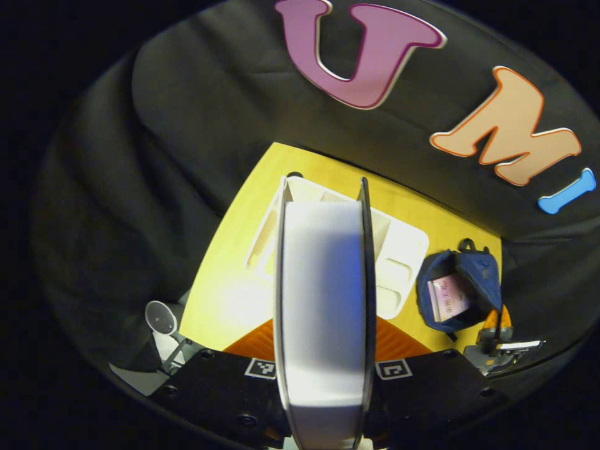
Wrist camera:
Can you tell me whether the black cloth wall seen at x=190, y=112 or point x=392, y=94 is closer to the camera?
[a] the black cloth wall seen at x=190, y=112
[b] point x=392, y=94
b
